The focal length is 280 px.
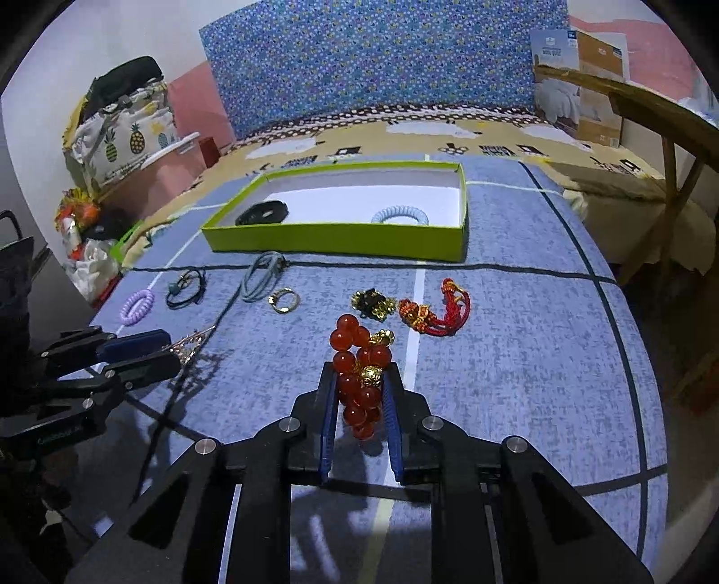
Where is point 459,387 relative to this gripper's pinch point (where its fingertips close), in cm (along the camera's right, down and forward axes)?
(5.6, 1.1, 1.3)

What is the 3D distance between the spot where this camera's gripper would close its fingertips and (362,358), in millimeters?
17

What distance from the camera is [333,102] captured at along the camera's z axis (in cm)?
115.1

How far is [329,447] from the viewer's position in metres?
0.075

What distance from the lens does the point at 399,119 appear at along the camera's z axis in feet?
3.217

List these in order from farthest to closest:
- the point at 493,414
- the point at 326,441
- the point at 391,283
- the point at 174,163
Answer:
1. the point at 174,163
2. the point at 391,283
3. the point at 493,414
4. the point at 326,441

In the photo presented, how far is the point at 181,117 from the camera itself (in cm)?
115.3

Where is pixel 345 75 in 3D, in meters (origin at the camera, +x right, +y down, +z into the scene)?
(-0.059, -1.122, 1.035)

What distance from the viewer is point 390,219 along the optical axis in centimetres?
26.7

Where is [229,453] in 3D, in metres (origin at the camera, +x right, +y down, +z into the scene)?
(-0.038, 0.045, 0.067)

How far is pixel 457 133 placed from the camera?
0.757m

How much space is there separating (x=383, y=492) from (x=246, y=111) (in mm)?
1707

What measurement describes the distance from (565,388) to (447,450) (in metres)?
0.115

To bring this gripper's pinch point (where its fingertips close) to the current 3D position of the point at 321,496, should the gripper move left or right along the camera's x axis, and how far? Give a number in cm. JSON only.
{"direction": "left", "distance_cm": 1.9}

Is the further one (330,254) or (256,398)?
(330,254)

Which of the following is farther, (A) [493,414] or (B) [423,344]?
(B) [423,344]

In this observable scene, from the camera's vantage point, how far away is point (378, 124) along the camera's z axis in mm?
949

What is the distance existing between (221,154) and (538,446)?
168.4 cm

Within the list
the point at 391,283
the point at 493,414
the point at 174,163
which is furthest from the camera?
the point at 174,163

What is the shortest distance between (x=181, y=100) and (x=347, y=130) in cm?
116.2

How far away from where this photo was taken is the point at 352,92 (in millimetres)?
1104

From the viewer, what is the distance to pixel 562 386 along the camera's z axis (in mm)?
125

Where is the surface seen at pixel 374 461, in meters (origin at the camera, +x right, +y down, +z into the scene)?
(0.008, 0.080, 0.122)

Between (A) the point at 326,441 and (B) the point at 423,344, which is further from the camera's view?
(B) the point at 423,344

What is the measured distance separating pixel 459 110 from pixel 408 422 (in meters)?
1.405

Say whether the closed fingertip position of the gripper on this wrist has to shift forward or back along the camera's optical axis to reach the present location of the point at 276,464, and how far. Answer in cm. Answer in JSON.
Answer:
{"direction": "back", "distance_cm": 6.9}

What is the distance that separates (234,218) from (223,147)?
141.6cm
